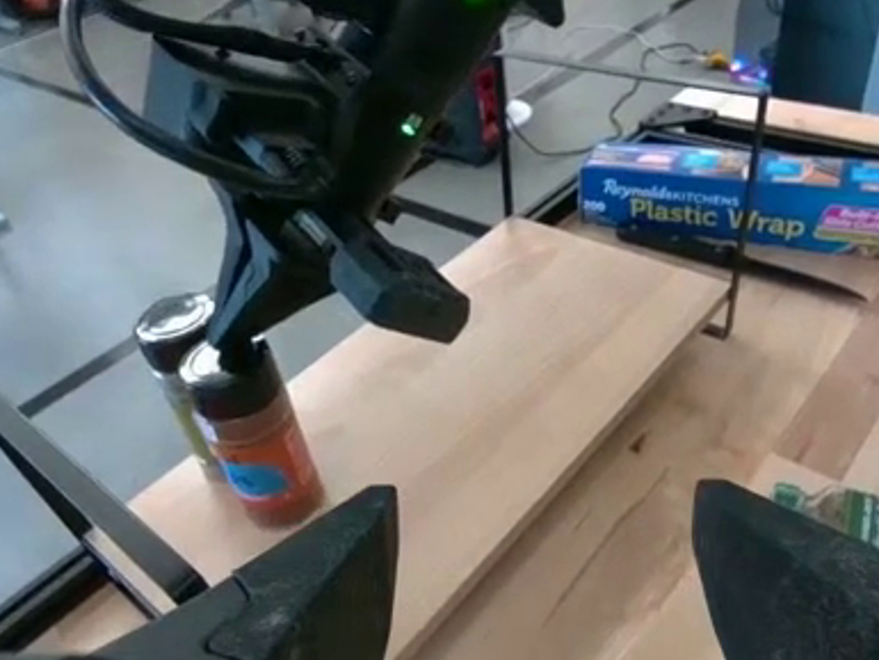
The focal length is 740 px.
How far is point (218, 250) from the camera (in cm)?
235.5
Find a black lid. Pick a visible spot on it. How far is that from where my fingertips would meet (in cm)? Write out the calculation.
Where the fingertips would meet: at (539, 519), depth: about 11.0 cm
Black lid: at (174, 318), depth: about 37.7 cm
Forward = object depth - fingertip depth = 37.7 - 11.0 = 26.7 cm
Right of the fingertips: about -16.1 cm
Down from the fingertips: about -5.6 cm
Total distance = sqrt(forward^2 + right^2 + down^2) = sqrt(26.7^2 + (-16.1)^2 + (-5.6)^2) = 31.7 cm
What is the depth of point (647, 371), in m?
0.465
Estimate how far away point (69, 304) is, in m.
2.222
